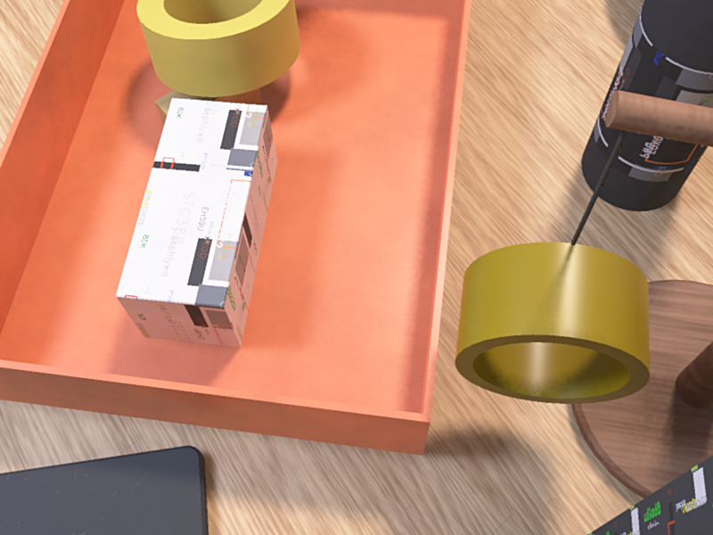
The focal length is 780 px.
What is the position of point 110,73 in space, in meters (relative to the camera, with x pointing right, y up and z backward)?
(-0.202, 0.159, -0.642)

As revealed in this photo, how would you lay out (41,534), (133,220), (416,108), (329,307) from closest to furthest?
1. (41,534)
2. (329,307)
3. (133,220)
4. (416,108)

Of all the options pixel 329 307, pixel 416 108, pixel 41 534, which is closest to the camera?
pixel 41 534

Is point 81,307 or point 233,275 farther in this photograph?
point 81,307

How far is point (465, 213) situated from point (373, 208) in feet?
0.223

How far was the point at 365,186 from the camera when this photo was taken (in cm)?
58.6

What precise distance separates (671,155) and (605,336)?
8.42 inches

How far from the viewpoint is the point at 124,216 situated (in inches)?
22.77

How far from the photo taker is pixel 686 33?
1.398ft

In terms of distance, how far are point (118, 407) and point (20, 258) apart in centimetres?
14.2

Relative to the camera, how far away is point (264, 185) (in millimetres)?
555

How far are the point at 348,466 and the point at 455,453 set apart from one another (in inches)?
2.72

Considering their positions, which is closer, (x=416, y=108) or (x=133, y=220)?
(x=133, y=220)

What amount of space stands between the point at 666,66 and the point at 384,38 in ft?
0.869

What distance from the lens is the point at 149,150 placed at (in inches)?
23.83

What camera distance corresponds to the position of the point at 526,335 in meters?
0.353

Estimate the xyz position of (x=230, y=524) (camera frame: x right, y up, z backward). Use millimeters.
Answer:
(-77, -158, -479)

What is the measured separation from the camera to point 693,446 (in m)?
0.481

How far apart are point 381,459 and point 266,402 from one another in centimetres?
9.9

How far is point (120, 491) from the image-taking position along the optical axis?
47.8 centimetres

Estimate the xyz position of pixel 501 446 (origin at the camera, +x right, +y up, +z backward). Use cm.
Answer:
(9.2, -11.4, -49.7)

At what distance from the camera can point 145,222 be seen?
0.497 m

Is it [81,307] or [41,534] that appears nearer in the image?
[41,534]
